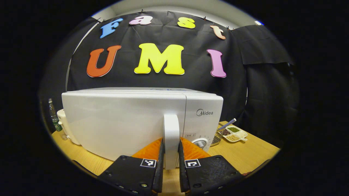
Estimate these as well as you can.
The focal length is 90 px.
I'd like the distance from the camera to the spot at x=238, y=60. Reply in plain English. The camera is 62.8 centimetres from the spot at x=238, y=60.
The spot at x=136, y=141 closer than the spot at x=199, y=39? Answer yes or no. yes
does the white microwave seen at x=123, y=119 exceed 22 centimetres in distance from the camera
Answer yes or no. no
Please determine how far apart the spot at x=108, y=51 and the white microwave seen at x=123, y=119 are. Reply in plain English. Looks like 68.8 centimetres.
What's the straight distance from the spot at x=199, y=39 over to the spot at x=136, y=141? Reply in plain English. Straight line: 84.8 centimetres.
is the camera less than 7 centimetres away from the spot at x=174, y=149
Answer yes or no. no
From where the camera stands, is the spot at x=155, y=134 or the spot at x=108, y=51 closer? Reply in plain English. The spot at x=155, y=134 is nearer.
